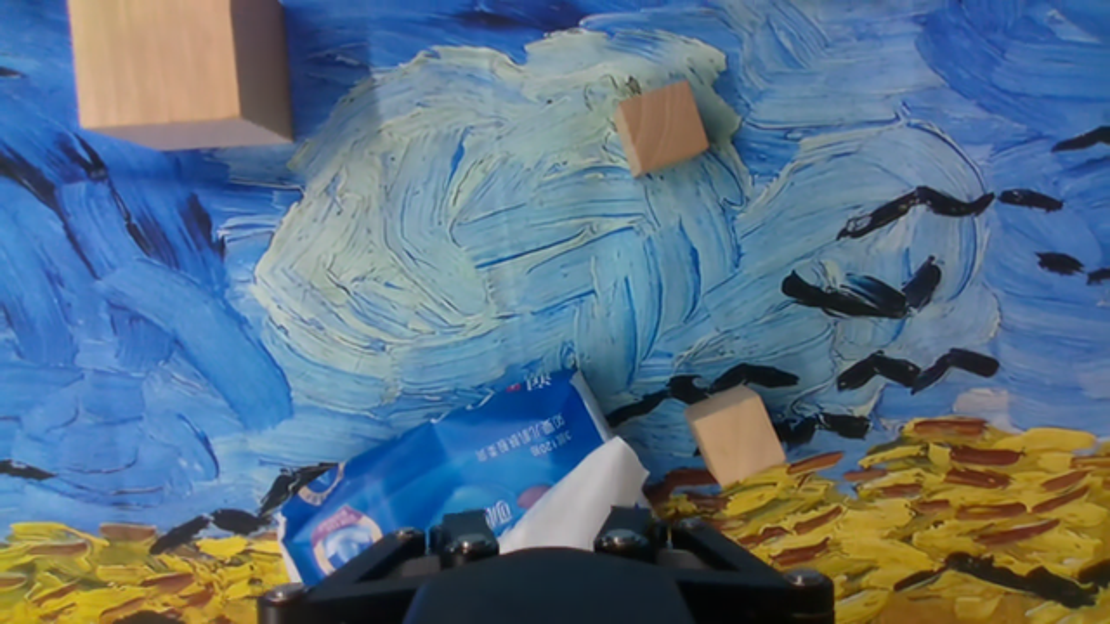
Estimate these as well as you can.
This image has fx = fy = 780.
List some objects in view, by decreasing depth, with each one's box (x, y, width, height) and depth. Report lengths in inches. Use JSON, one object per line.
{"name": "wooden block", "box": [685, 387, 101, 98], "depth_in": 12.9}
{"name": "wooden block", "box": [616, 81, 93, 96], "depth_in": 12.6}
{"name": "blue tissue pack", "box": [279, 371, 330, 213], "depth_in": 12.3}
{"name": "wooden block", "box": [69, 0, 222, 149], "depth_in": 11.3}

